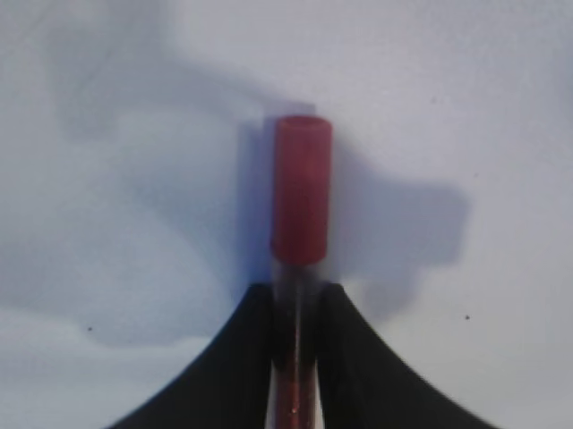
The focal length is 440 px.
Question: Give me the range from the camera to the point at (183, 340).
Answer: about 12.1 cm

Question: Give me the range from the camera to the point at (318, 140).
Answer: about 9.5 cm

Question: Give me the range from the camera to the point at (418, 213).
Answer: about 10.9 cm

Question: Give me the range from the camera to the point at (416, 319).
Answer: about 12.4 cm

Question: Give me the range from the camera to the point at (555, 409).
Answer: about 14.6 cm

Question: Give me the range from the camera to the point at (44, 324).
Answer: about 11.5 cm

